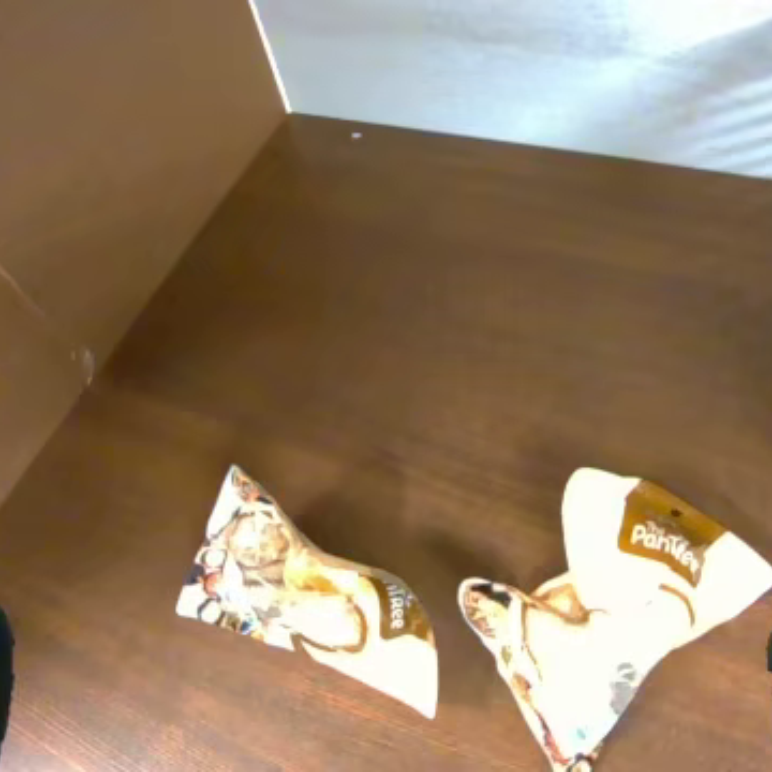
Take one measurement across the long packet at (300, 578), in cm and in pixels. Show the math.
True span ≈ 18.3 cm
Endpoints: (204, 539), (432, 633)
Span in the image = √((432 - 204)² + (633 - 539)²) = 247 px
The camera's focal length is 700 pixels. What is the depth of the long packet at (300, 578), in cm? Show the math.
Distance = focal length · true span / span in the image = 700 · 18.3 / 247 = 51.9 cm
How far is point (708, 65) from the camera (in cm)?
62.9
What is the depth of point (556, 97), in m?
0.72
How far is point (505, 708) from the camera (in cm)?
47.4
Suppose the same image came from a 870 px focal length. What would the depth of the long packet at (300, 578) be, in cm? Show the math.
Distance = focal length · true span / span in the image = 870 · 18.3 / 247 = 64.5 cm
